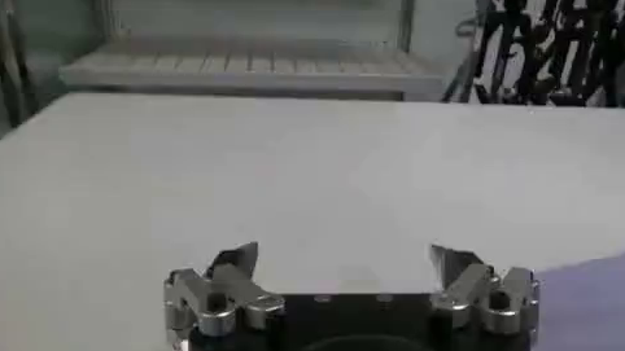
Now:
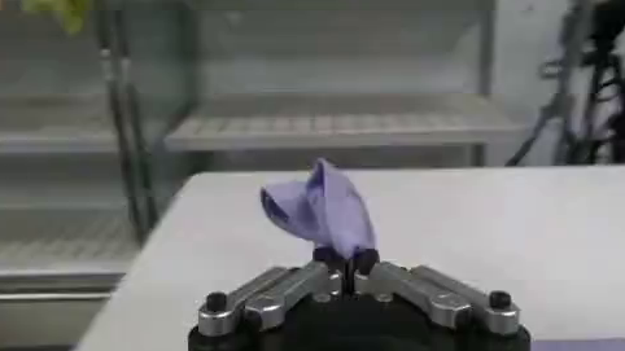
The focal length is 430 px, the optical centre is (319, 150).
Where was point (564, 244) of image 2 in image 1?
[433, 163]
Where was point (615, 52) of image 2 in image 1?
[524, 12]
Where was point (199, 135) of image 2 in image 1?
[98, 69]
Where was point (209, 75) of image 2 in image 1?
[118, 11]
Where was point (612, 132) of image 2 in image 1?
[516, 89]
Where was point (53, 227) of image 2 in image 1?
out of view
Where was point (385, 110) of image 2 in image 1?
[303, 57]
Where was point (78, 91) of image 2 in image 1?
out of view
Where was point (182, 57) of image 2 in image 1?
out of view
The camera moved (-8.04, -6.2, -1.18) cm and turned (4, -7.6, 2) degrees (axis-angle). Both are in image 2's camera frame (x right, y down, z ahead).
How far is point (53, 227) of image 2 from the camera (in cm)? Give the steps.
Match in image 1: out of view, so can't triangulate
Depth by eye ~ 135.9 cm
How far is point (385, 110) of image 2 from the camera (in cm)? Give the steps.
Match in image 1: (303, 57)
Lens distortion: small
Corrected for the turn = (303, 57) rotated by (-4, 7.6, -2) degrees = (357, 87)
Shift in x = 357 - 385 = -28 px
Pixels from centre = 357 - 319 = 38 px
Depth = (focal length * move right - pixels from centre * move ahead) / shift = (430 * (-8.04) - 38 * (-1.18)) / (-28) = (-3457.2 - (-44.84)) / (-28) = -3412.36 / (-28) = 121.9 cm
